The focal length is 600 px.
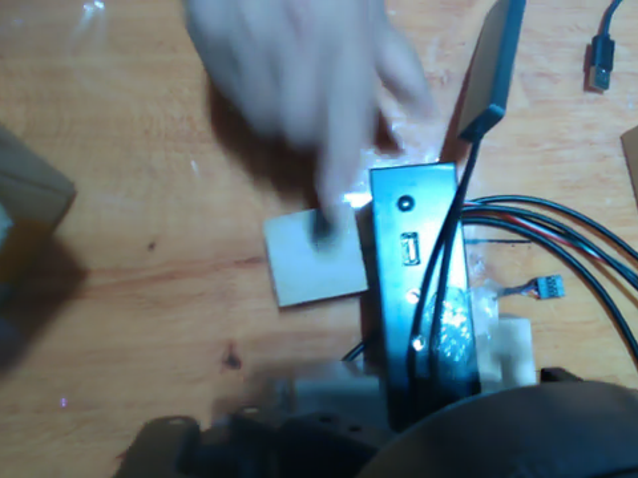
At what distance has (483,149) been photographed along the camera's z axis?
0.368 m

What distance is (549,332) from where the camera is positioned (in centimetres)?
36.0

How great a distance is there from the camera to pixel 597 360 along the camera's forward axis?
1.176 ft

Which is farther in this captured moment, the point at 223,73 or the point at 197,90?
the point at 197,90

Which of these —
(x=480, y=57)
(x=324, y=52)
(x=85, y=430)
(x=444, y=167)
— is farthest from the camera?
(x=85, y=430)

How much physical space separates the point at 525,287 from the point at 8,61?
353 millimetres

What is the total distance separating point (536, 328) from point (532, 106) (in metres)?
0.134

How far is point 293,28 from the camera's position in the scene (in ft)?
0.806

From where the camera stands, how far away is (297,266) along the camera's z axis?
319 mm

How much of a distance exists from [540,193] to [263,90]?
19.2 cm

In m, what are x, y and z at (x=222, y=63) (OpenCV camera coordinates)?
(-0.042, -0.077, 0.262)

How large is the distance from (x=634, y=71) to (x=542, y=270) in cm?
13.2

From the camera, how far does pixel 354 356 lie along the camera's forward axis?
36.1 cm

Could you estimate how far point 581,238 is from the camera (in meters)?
0.348

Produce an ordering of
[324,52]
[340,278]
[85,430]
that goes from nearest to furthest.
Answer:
[324,52], [340,278], [85,430]

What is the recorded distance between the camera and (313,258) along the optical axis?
31.7 cm

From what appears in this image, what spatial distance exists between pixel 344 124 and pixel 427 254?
7.7cm

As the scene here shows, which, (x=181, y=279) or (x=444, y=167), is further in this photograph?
(x=181, y=279)

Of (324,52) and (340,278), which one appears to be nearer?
(324,52)

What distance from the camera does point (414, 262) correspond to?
288 mm

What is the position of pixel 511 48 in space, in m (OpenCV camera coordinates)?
(0.102, -0.101, 0.323)

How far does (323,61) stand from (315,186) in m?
0.130

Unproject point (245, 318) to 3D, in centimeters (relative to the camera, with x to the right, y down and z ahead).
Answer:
(-4.5, 4.9, 36.8)
